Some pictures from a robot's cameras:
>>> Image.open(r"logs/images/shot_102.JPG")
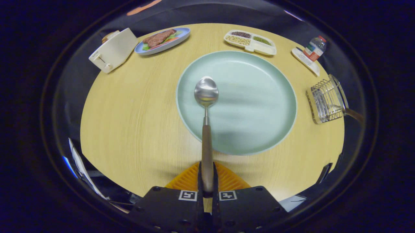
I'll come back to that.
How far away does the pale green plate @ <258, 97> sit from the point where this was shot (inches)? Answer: around 6.6 inches
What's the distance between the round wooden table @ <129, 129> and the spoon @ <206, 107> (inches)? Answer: around 6.2 inches
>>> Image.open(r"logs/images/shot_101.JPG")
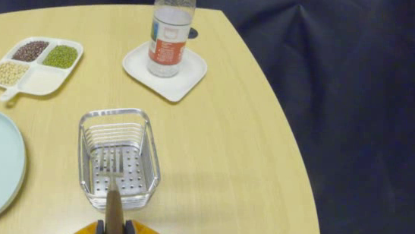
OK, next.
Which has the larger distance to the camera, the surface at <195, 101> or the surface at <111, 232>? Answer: the surface at <195, 101>
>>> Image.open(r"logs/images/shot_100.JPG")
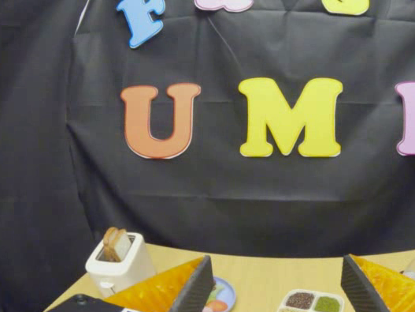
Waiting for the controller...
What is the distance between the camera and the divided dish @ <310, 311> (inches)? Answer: around 18.4 inches
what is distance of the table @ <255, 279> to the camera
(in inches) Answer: around 25.8 inches
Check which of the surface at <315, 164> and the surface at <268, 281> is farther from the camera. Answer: the surface at <315, 164>
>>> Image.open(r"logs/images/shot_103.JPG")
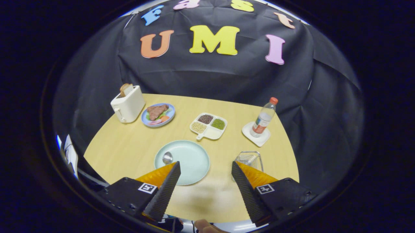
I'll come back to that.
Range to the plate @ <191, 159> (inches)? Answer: around 14.1 inches
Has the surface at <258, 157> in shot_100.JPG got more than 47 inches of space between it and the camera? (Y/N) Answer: N
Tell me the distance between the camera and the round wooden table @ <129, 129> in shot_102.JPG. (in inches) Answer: around 6.2 inches
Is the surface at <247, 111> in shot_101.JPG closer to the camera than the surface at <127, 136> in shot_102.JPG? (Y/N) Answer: N
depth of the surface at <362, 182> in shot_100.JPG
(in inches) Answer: around 29.0 inches
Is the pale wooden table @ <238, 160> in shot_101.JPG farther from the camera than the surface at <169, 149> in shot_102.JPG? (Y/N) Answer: Y
